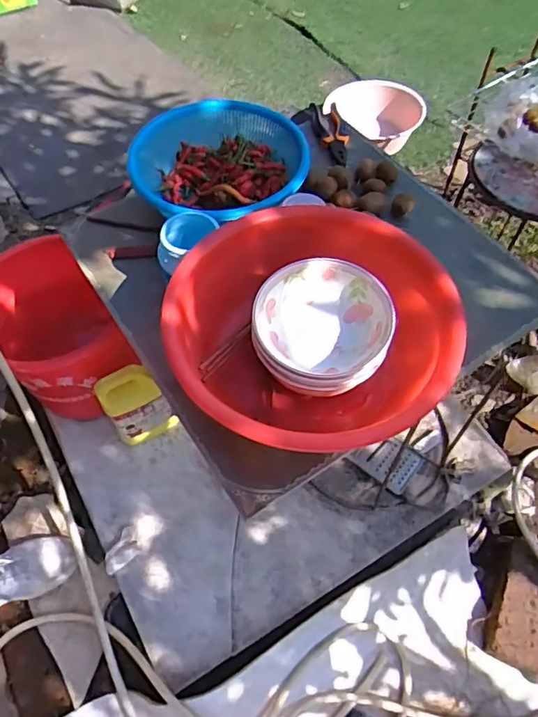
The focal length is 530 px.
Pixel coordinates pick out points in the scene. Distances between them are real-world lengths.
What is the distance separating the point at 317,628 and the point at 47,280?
84.8 centimetres

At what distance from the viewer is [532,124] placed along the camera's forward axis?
1.090 metres

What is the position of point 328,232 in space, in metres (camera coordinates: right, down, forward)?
(0.082, -0.174, 0.732)

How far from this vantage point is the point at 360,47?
2.041 meters

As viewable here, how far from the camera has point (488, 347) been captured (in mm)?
760

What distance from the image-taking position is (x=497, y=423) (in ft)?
4.044

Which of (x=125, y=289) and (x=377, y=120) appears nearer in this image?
(x=125, y=289)

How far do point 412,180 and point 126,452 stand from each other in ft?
2.575

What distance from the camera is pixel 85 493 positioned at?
1079mm

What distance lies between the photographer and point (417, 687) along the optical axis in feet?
3.233

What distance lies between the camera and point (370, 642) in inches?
39.14

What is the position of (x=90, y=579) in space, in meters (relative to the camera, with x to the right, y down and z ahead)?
(-0.320, 0.398, 0.955)

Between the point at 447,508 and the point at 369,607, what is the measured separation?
0.244 meters

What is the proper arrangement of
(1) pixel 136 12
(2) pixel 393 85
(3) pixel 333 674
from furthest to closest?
(1) pixel 136 12
(2) pixel 393 85
(3) pixel 333 674

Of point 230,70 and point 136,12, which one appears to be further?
point 136,12

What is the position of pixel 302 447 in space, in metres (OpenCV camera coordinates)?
(0.036, 0.094, 0.563)

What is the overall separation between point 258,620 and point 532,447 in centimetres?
67.5

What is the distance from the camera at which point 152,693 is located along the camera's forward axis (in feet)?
2.848

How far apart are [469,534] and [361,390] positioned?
59.6 cm

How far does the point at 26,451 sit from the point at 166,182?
0.668 meters

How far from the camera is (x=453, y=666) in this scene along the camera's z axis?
3.295 ft

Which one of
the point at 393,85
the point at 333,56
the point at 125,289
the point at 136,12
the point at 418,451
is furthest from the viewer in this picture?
the point at 136,12

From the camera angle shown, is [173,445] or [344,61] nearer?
[173,445]
